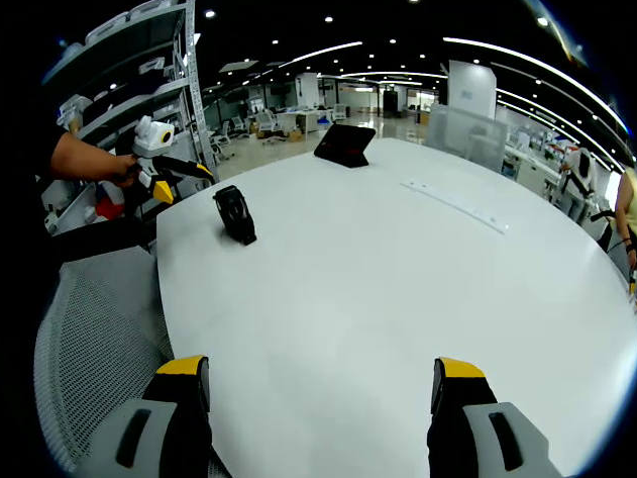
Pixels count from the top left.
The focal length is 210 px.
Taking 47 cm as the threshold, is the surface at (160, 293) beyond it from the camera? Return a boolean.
false

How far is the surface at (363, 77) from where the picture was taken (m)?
4.930 m

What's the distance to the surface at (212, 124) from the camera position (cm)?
470.6 cm

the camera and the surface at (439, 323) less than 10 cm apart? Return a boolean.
false

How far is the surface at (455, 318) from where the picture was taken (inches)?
8.0 in

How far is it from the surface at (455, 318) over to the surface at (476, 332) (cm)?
3.5 cm

